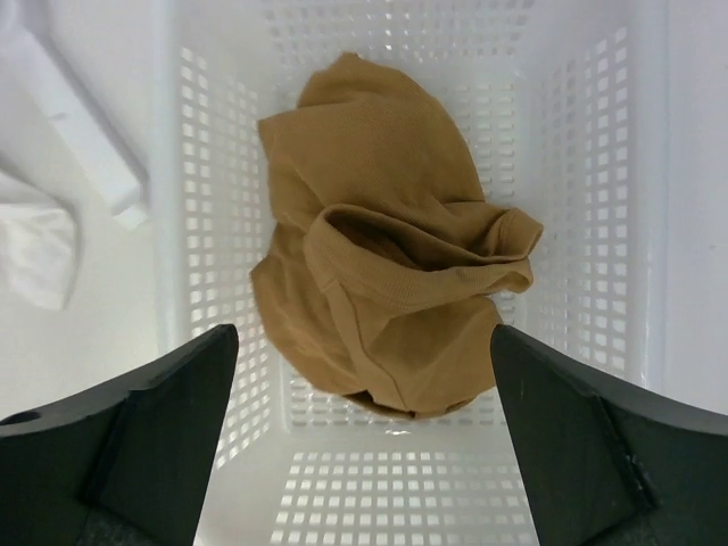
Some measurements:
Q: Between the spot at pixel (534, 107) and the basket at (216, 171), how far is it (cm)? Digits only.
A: 21.8
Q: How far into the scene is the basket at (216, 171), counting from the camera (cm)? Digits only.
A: 26.6
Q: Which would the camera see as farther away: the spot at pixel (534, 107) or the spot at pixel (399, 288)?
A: spot at pixel (534, 107)
